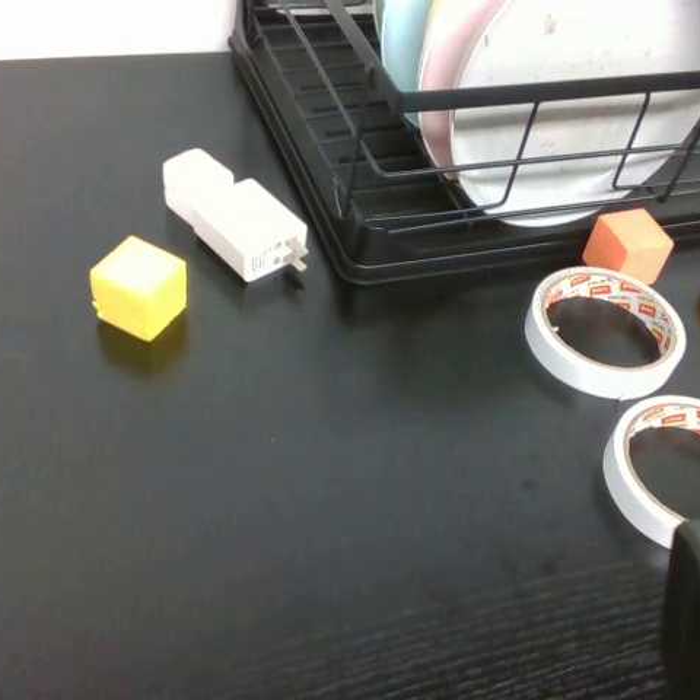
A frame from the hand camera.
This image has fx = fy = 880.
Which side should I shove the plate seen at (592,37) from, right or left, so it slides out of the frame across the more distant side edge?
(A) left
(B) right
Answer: B
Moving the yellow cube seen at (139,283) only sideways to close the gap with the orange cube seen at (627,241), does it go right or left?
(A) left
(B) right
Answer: B
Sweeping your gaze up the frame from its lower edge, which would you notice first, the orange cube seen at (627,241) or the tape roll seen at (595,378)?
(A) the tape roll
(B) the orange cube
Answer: A
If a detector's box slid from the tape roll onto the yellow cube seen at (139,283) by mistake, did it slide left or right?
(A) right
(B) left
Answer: B
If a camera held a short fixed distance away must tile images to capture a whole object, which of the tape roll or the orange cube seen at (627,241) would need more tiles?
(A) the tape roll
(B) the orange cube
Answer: A
